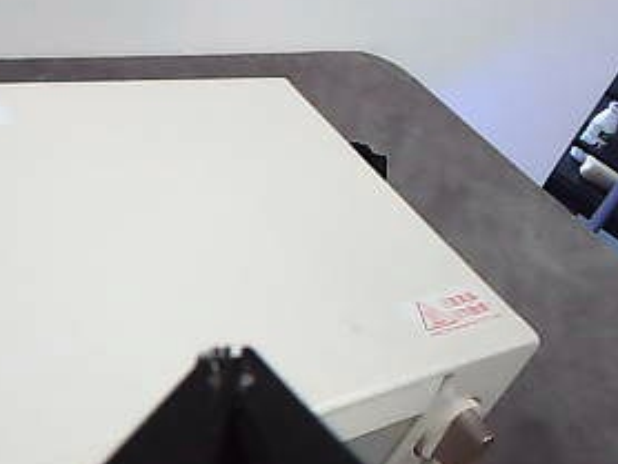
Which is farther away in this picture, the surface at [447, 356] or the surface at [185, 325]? The surface at [447, 356]
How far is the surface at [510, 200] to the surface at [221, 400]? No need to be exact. Roughly 93 centimeters
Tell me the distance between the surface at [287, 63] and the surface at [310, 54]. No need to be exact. Roughly 4 centimeters
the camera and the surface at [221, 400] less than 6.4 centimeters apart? Nope
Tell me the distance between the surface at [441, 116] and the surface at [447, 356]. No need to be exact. Roughly 72 centimeters
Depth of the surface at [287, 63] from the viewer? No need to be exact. Roughly 105 centimeters
